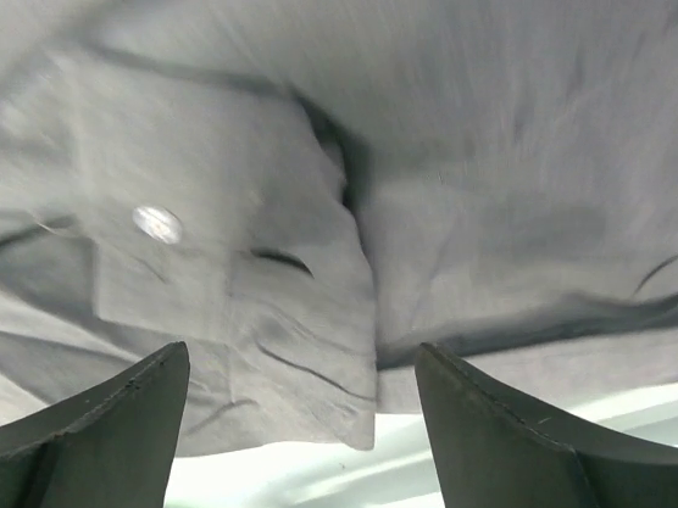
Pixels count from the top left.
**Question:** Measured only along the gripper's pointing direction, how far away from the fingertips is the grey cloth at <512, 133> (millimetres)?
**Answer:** 34 millimeters

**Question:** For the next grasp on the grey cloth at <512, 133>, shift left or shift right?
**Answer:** Right

